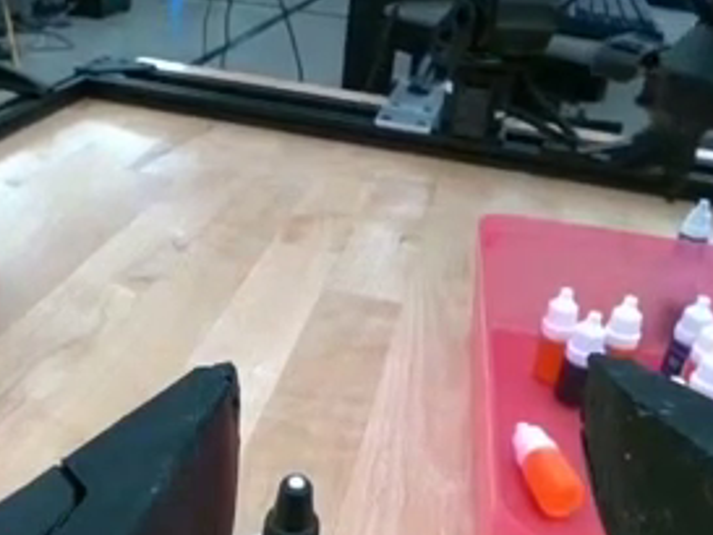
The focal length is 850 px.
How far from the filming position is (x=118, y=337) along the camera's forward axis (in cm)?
44.3

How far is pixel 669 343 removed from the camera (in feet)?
1.531

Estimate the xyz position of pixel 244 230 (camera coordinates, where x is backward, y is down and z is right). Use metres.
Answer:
(-0.588, -0.026, -0.079)

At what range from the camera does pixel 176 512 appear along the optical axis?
0.251ft

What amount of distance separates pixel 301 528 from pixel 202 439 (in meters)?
0.102

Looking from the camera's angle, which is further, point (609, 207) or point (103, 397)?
point (609, 207)

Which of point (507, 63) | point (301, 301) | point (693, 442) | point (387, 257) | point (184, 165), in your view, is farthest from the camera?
point (507, 63)

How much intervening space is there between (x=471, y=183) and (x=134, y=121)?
316 mm

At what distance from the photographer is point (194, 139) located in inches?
29.61

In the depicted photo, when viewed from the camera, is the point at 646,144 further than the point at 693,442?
Yes

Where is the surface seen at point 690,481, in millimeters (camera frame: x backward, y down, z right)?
(-81, 20, 31)

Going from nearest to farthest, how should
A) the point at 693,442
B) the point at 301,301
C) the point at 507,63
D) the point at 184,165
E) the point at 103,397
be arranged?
1. the point at 693,442
2. the point at 103,397
3. the point at 301,301
4. the point at 184,165
5. the point at 507,63

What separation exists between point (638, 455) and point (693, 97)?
1.364ft

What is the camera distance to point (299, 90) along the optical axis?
2.911 feet

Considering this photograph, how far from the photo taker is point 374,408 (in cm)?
41.6

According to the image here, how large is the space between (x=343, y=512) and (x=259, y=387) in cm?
9.2

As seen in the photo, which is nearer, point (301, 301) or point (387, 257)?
point (301, 301)

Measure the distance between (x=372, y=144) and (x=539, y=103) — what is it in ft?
0.538

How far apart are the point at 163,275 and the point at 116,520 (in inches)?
18.06

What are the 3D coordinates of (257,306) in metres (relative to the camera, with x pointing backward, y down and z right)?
(-0.494, 0.022, -0.058)

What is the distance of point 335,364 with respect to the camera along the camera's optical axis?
0.449 metres

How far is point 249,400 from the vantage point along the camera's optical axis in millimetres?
410

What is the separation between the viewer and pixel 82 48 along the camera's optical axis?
404.0 centimetres
